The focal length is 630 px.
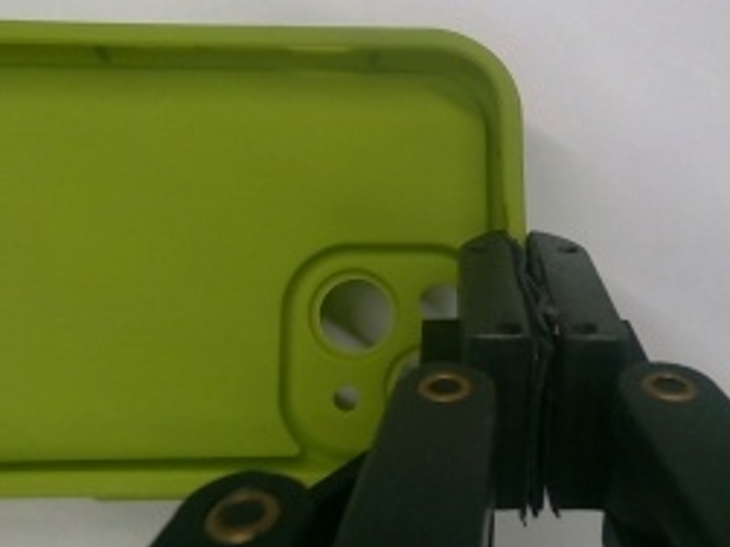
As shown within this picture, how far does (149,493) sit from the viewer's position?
3.90 inches

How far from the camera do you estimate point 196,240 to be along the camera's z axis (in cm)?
10.4

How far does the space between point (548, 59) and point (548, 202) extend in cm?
3.9

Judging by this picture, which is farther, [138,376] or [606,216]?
[606,216]

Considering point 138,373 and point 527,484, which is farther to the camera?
point 138,373

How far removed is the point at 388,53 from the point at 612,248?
0.073m

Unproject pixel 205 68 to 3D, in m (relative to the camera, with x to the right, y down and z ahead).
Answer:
(-0.025, -0.033, 0.105)

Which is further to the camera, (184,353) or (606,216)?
(606,216)

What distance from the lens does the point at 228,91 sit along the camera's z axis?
4.12 inches

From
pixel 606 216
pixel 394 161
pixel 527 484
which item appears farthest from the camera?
pixel 606 216

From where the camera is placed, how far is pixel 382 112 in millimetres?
102

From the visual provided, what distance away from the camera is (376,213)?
0.335 ft

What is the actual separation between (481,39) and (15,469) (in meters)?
0.127

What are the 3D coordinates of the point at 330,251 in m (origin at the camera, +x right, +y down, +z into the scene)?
(-0.005, -0.004, 0.103)

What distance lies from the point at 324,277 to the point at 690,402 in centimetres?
5.8

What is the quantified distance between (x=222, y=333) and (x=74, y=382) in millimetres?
23

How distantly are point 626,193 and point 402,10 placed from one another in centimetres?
7.0

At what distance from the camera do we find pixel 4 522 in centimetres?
11.8

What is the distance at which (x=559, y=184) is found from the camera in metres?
0.142

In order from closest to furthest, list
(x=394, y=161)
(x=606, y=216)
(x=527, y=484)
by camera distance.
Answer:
(x=527, y=484) < (x=394, y=161) < (x=606, y=216)

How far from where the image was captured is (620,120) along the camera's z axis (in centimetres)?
14.7

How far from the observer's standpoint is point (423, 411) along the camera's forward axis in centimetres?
6.5

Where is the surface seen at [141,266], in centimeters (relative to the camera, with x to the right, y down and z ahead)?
(-3.4, -0.1, 10.4)
